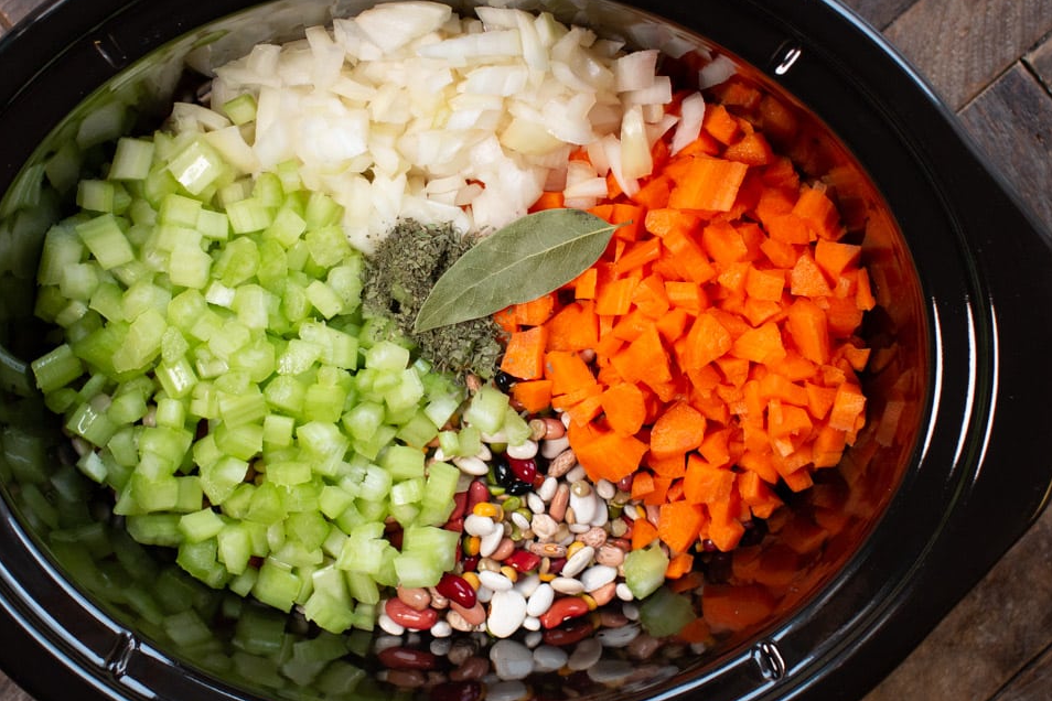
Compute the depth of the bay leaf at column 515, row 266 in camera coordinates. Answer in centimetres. The depth is 40.1 centimetres.
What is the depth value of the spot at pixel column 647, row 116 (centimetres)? Roughly 40.2 centimetres from the viewpoint.
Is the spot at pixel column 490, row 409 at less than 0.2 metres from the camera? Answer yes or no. No
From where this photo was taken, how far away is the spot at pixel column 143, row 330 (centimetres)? Roughly 39.6 centimetres from the viewpoint.
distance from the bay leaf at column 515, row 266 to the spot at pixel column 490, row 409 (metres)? Somewhere around 0.045 metres.
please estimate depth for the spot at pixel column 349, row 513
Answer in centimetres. I'd estimate 41.3 centimetres.
